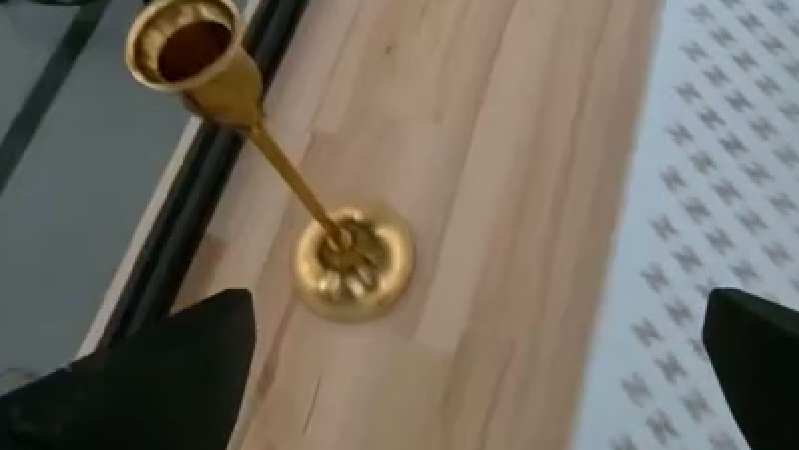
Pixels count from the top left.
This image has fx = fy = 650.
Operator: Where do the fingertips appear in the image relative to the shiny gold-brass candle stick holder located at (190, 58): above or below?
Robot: Below.
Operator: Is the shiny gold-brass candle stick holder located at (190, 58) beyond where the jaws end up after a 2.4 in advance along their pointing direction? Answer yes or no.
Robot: Yes.
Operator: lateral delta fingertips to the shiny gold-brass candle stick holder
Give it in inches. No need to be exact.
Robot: left by 3
